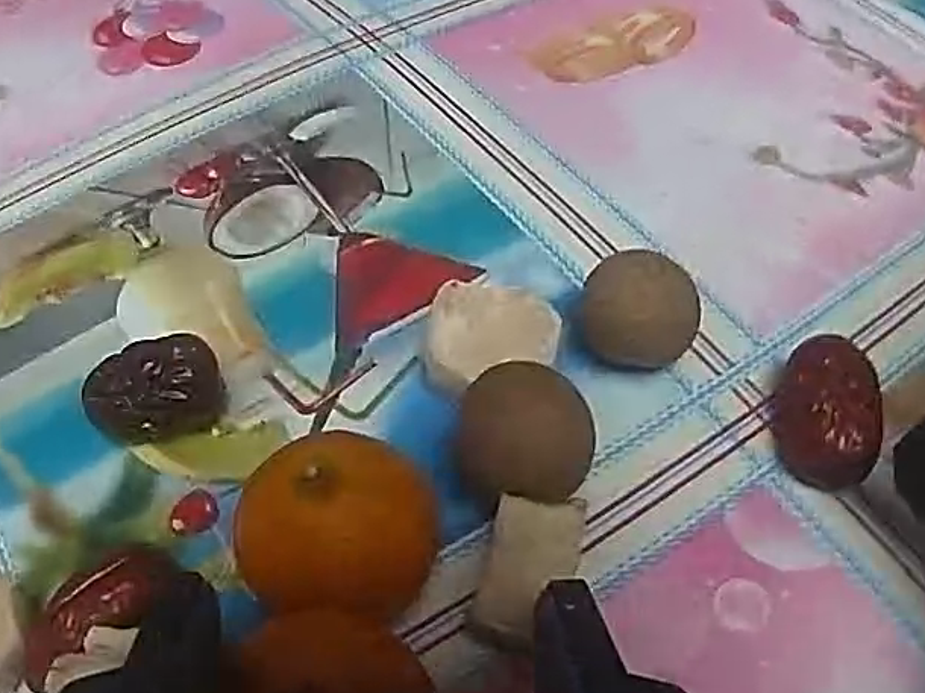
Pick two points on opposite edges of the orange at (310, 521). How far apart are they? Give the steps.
True size ≈ 3.0 cm
Endpoints: (236, 516), (437, 530)
Size in pixels = sqrt((437 - 236)^2 + (530 - 516)^2) = 201 px
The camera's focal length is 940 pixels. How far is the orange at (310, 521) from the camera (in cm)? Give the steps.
Distance from the camera = focal length * true size / size in pixels = 940 * 3.0 / 201 = 14.0 cm
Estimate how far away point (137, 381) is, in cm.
16.6
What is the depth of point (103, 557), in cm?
16.1
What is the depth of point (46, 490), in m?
0.171
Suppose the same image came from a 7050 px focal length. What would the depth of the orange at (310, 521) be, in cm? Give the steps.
Distance from the camera = focal length * true size / size in pixels = 7050 * 3.0 / 201 = 105.2 cm
